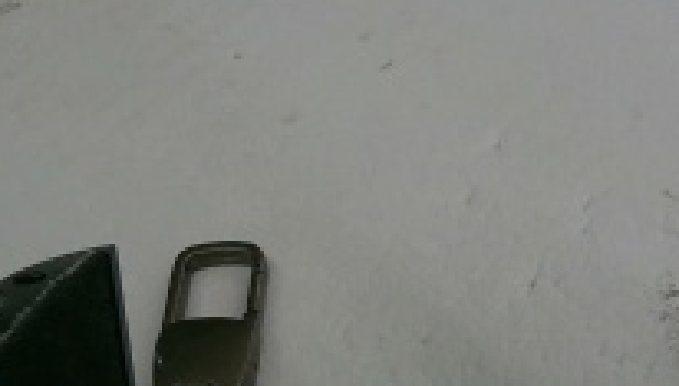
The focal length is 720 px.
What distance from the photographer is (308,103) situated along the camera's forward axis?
201 mm

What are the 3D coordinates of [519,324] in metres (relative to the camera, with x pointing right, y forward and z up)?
(0.039, 0.152, -0.029)

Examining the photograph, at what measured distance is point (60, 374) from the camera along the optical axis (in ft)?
0.26

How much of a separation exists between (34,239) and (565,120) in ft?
0.45

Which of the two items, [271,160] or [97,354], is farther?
[271,160]

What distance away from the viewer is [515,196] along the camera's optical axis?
0.17 metres

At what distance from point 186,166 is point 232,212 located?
0.81 inches

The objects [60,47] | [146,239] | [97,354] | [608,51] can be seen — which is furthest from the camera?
[60,47]

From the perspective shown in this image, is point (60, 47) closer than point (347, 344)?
No

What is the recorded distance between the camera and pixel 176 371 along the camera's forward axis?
0.473 feet

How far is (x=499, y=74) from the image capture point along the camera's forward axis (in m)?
0.20

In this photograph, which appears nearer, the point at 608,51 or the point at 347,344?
the point at 347,344

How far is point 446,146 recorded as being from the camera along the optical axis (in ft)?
0.61

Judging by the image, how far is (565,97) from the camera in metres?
0.19

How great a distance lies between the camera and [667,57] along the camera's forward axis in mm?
200

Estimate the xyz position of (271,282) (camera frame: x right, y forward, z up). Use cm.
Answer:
(-1.5, 16.6, -2.1)

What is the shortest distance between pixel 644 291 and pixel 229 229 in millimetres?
98

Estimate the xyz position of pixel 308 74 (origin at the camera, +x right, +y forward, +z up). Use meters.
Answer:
(-0.008, 0.208, 0.034)

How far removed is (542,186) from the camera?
17.5cm

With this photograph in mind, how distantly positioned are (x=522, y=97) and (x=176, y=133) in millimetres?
94

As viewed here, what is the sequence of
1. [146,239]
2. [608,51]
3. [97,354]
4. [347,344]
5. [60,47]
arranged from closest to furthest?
[97,354] < [347,344] < [146,239] < [608,51] < [60,47]

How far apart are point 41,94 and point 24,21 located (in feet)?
0.12

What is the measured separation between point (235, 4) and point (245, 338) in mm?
121
